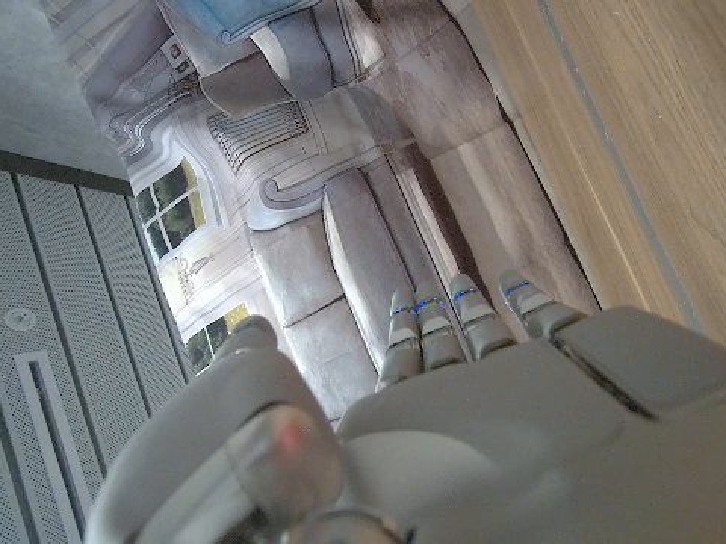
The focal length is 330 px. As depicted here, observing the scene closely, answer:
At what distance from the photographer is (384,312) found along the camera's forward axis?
0.600 metres

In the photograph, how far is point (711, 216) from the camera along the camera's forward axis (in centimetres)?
23.4

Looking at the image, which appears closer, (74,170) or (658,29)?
(658,29)

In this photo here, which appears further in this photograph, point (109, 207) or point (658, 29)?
point (109, 207)

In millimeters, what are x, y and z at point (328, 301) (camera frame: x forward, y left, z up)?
(628, 61, -52)

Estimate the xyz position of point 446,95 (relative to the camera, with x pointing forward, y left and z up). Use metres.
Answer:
(0.648, -0.163, 0.309)

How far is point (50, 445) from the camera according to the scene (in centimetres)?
108.0

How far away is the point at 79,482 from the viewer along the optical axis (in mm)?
1092

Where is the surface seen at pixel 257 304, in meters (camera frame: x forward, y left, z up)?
(0.685, 0.208, -0.061)

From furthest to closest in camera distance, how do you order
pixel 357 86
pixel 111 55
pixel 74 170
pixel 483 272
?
pixel 74 170 > pixel 111 55 > pixel 357 86 > pixel 483 272

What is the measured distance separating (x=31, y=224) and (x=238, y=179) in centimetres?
111.1

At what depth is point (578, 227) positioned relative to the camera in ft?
1.752

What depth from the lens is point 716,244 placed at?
0.787ft

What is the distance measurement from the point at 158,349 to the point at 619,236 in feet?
5.496

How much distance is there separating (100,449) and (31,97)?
3.585 ft

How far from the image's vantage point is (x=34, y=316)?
3.920 ft

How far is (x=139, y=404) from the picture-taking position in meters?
1.347

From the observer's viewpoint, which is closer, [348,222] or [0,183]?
[348,222]

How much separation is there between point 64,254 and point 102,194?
1.167 feet

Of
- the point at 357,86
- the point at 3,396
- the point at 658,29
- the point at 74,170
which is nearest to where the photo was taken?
the point at 658,29

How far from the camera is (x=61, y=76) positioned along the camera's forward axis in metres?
1.170

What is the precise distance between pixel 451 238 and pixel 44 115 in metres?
1.499

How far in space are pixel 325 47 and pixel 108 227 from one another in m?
1.343
